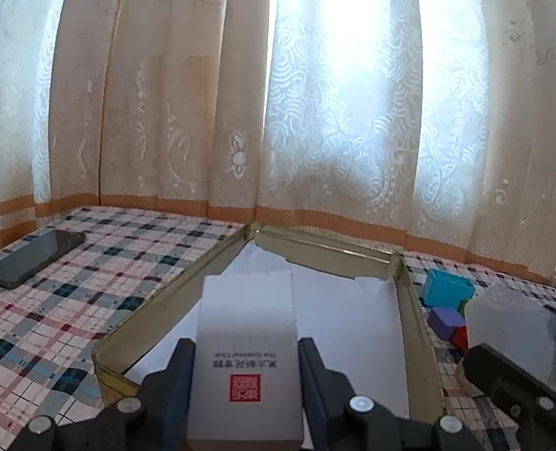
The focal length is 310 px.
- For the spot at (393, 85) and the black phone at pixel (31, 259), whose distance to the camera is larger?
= spot at (393, 85)
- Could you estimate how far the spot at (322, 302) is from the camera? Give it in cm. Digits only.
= 30.8
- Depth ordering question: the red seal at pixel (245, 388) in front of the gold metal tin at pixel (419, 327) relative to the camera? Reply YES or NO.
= YES
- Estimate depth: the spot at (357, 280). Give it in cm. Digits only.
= 37.0
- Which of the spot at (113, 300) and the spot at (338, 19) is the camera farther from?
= spot at (338, 19)
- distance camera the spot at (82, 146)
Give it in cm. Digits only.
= 48.8
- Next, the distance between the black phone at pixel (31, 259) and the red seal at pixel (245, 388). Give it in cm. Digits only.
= 35.0
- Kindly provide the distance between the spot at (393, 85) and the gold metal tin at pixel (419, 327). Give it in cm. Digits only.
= 39.0
